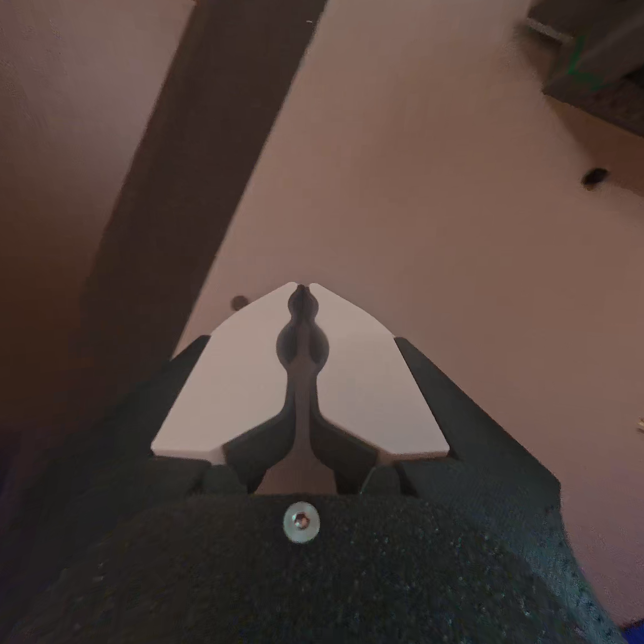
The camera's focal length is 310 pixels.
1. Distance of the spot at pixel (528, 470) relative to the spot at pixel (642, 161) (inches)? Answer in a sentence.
The distance of the spot at pixel (642, 161) from the spot at pixel (528, 470) is about 7 inches.
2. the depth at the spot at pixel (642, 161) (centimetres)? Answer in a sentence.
The estimated depth of the spot at pixel (642, 161) from the camera is 15 centimetres.
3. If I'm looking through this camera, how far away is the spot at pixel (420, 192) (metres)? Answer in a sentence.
The distance from the camera to the spot at pixel (420, 192) is 0.14 metres.
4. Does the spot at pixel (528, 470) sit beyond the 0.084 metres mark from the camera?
no
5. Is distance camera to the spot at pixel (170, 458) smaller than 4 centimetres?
no
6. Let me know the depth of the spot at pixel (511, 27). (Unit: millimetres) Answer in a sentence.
The range from the camera to the spot at pixel (511, 27) is 134 millimetres.
